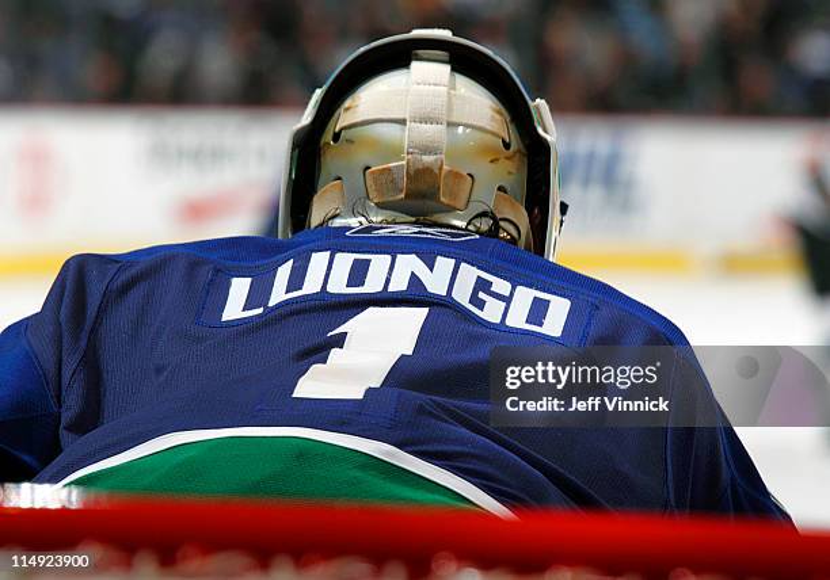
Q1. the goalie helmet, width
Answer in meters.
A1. 0.25 m

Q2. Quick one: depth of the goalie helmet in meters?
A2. 2.05 m

